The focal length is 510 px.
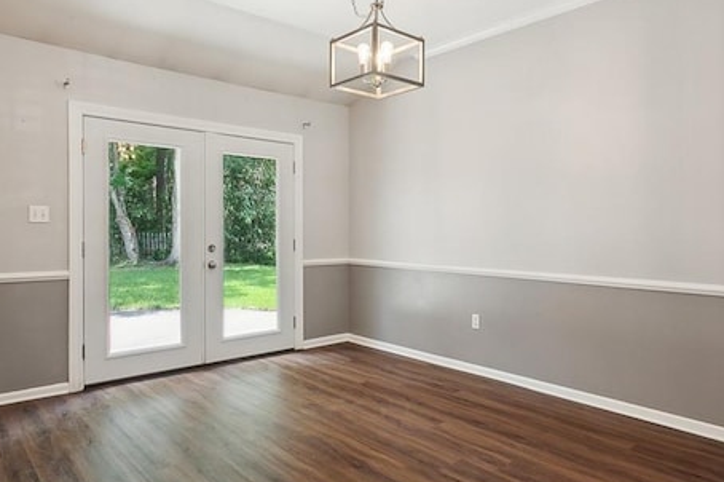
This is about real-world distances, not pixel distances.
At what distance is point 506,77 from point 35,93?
3510 millimetres

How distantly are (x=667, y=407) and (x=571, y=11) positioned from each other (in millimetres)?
2735

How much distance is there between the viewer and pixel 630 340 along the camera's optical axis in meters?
3.25

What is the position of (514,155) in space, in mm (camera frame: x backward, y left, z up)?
(-3899, -1199, 671)

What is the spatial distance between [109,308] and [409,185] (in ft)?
9.02

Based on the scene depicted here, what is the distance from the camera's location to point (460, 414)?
3.34m

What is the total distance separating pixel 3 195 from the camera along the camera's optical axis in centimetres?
362

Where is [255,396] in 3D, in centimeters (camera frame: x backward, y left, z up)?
(-373, 76, -112)

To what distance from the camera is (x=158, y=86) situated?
4243 mm

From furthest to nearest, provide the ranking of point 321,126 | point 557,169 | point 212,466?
point 321,126
point 557,169
point 212,466

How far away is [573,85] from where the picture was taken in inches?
138

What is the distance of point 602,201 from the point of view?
133 inches

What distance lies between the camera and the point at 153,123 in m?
4.20

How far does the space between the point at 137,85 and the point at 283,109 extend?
134 cm

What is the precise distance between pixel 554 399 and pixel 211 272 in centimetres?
300

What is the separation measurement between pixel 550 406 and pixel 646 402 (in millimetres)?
596

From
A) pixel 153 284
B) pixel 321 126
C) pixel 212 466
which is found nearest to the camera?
pixel 212 466

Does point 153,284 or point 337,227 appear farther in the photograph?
point 337,227

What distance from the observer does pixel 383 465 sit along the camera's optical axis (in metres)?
2.64

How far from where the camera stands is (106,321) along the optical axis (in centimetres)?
405

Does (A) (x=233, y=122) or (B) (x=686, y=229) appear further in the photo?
(A) (x=233, y=122)

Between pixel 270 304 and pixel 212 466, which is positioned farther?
pixel 270 304

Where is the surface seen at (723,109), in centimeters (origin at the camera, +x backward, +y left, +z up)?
(-281, -209, 76)
